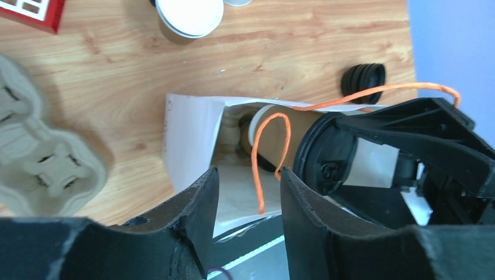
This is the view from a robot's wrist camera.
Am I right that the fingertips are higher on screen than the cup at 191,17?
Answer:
Nope.
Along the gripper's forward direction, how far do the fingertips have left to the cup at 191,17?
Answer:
262 millimetres ahead.
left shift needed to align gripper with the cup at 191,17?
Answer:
Yep.
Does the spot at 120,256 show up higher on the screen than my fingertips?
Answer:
Nope.
